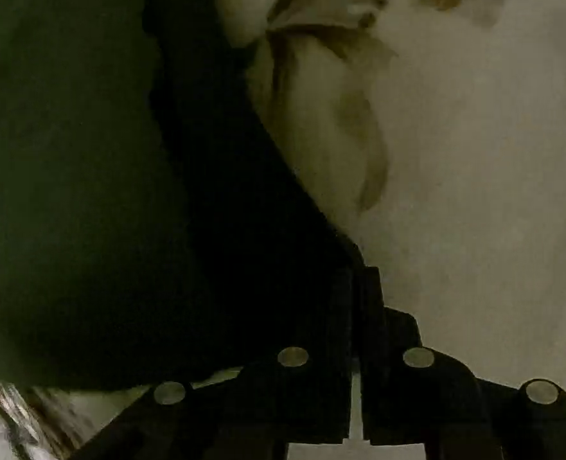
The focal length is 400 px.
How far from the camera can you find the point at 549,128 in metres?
0.108

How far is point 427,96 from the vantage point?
0.124 m

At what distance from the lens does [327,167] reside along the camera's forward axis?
14.3 centimetres

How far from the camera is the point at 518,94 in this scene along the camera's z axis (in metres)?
0.110

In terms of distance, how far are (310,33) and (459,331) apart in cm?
12.8

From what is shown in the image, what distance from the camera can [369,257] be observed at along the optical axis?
143 mm

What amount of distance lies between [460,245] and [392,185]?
0.033 metres

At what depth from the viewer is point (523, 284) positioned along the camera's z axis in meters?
0.122

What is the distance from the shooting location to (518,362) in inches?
5.02

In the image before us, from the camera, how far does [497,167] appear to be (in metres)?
0.118

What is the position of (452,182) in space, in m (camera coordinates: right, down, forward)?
(0.058, -0.016, 0.126)

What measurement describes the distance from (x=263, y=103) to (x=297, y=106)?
0.048 feet

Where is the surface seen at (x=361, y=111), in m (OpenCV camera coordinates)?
(0.028, -0.043, 0.135)

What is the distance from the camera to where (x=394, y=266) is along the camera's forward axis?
5.50 inches

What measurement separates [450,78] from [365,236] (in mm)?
66

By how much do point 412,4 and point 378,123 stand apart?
0.047 m

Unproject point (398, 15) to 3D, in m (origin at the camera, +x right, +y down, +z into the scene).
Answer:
(0.040, -0.077, 0.122)
